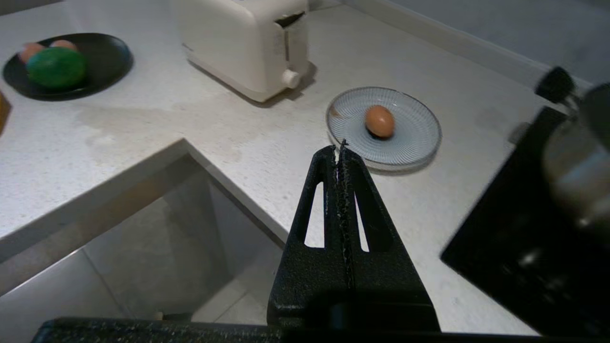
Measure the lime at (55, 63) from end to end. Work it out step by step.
True size ≈ 6.7 cm
Opposite edges: (55, 47), (55, 88)
Size in the image = 88 - 47 = 41 px
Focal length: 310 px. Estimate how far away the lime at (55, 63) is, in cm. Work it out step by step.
Distance = focal length * true size / size in the image = 310 * 6.7 / 41 = 50.7 cm
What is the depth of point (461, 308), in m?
0.343
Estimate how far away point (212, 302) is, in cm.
121.6
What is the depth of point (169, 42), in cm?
65.5
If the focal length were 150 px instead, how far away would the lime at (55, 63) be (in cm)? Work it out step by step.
Distance = focal length * true size / size in the image = 150 * 6.7 / 41 = 24.5 cm
